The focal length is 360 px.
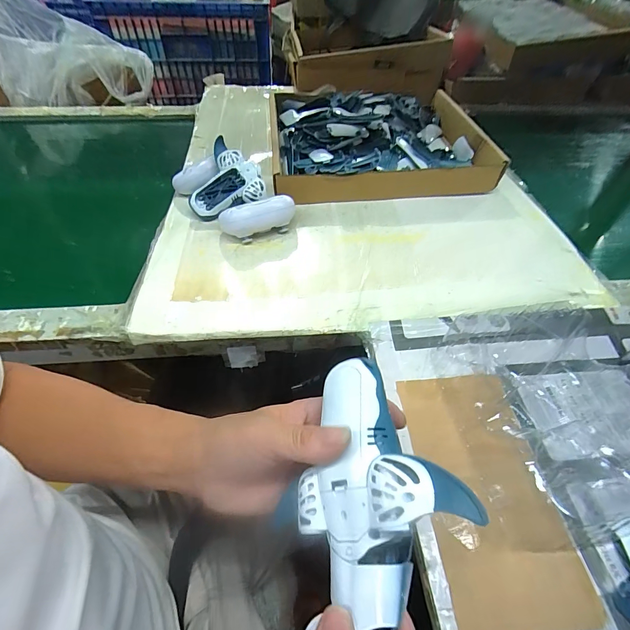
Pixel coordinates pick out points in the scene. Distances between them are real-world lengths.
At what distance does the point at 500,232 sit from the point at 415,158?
0.193 meters

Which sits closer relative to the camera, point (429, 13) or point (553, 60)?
point (553, 60)

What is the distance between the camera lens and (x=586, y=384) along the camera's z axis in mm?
382

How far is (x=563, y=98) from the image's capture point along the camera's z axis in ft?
3.126

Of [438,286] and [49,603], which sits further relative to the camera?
[438,286]

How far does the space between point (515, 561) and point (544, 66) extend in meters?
1.090

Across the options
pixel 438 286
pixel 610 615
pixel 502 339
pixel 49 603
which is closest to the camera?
pixel 49 603

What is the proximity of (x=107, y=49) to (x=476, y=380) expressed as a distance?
1193mm

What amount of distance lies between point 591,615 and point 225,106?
99.0 centimetres

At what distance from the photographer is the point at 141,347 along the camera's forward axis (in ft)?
1.431

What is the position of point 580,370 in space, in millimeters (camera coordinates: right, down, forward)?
(293, 61, 392)

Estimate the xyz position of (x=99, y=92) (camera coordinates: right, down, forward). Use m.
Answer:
(-0.619, -0.638, 1.023)

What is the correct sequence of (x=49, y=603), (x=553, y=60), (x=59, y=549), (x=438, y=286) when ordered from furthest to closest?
(x=553, y=60) → (x=438, y=286) → (x=59, y=549) → (x=49, y=603)

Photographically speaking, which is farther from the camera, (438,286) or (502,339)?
(438,286)

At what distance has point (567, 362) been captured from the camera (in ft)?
1.300

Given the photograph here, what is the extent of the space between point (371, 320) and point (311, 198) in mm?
275

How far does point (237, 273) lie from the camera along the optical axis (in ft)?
1.582

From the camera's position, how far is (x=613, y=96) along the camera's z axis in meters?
0.947

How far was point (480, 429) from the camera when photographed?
0.347 meters

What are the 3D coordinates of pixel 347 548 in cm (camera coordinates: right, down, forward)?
(1.8, 13.4, 20.5)

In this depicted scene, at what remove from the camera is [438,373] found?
0.388m

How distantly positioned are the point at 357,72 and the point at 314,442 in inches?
37.84

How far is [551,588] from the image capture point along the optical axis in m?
0.272
